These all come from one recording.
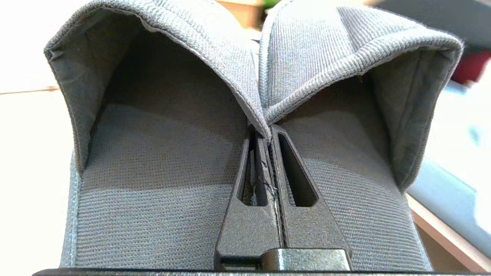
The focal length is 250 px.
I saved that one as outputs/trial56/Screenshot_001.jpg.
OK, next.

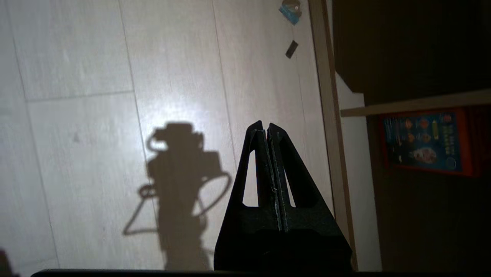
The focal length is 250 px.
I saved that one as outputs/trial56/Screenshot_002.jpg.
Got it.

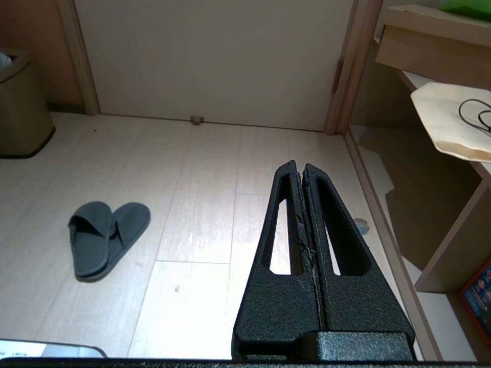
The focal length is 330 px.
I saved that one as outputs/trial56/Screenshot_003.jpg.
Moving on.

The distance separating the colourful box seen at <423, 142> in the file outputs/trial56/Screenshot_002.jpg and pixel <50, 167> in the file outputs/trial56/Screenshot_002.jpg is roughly 30.3 inches.
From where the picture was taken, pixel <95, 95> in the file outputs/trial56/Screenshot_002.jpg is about 20.1 inches away.
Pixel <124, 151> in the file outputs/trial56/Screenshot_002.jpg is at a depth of 20.8 inches.
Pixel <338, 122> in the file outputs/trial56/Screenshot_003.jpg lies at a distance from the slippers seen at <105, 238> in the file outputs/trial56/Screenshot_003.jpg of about 38.9 inches.
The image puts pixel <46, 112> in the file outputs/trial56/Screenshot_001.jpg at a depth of 43.5 inches.
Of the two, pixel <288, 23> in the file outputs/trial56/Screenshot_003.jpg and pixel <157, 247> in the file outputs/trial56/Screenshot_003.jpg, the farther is pixel <288, 23> in the file outputs/trial56/Screenshot_003.jpg.
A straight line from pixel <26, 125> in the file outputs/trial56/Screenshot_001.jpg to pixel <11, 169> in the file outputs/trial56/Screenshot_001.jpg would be 10.6 inches long.
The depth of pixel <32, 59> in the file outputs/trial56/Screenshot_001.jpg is 45.0 inches.
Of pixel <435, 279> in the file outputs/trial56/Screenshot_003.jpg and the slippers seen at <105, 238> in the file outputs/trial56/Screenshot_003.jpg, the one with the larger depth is the slippers seen at <105, 238> in the file outputs/trial56/Screenshot_003.jpg.
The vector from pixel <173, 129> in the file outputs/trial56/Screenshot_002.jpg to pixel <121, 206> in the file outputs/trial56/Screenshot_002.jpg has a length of 7.8 inches.
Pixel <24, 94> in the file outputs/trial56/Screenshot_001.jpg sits 46.3 inches from the camera.
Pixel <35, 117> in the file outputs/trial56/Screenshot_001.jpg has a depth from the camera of 42.3 inches.
